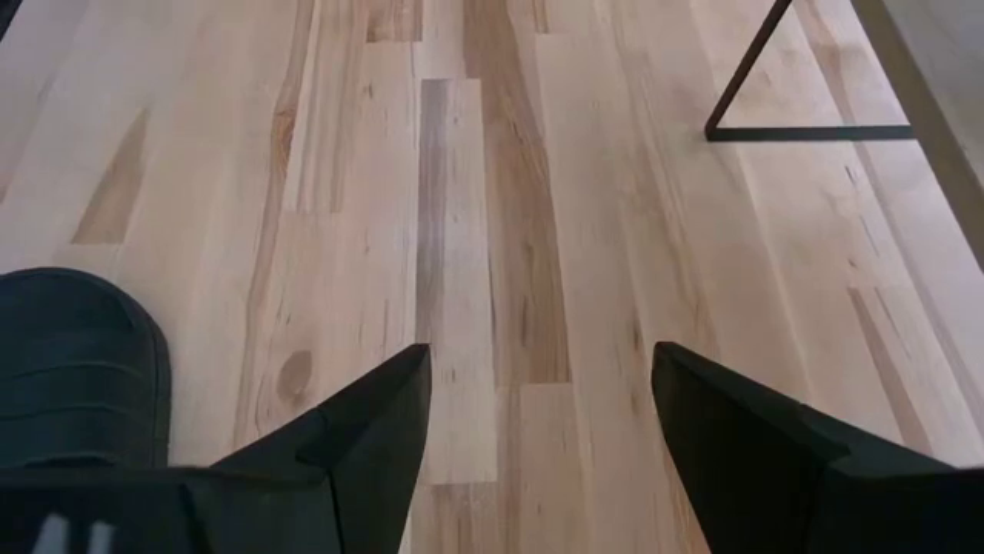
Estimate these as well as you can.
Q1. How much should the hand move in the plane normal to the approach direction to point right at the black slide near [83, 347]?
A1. left: 0.209 m, down: 0.056 m

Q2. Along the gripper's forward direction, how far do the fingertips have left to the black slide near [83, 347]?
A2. 0.111 m

